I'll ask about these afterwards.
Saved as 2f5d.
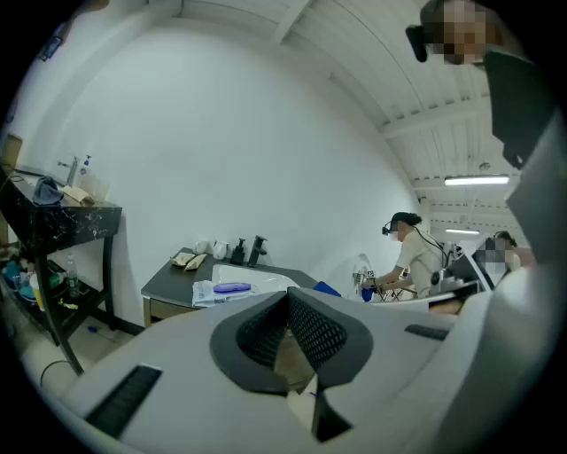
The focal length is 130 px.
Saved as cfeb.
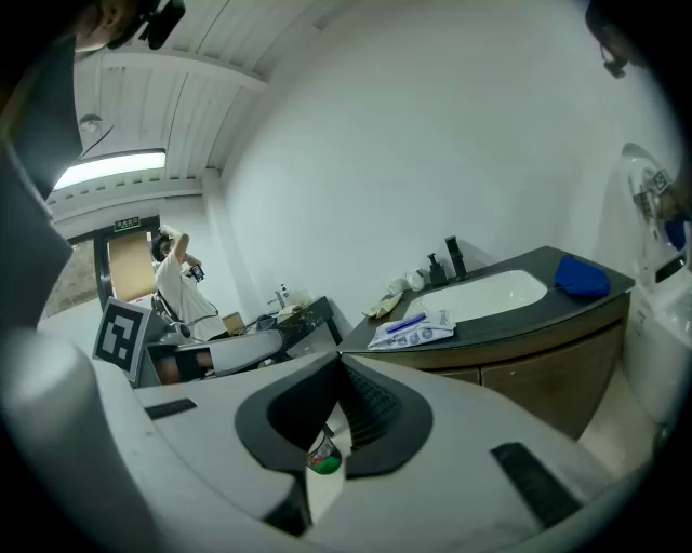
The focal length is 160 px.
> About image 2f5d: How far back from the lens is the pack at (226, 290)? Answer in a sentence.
It's about 13.3 in away.
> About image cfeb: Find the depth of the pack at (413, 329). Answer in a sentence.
That's 14.2 in.
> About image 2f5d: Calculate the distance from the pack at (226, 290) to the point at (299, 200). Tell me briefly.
Approximately 29.7 in.
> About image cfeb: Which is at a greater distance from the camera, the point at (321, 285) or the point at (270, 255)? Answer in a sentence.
The point at (270, 255) is deeper.
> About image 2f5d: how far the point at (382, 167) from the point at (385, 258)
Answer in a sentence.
I get 53.1 in.
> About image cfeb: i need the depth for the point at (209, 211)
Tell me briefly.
62.3 in, roughly.
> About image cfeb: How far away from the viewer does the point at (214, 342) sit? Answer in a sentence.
The camera is 4.8 in from the point at (214, 342).
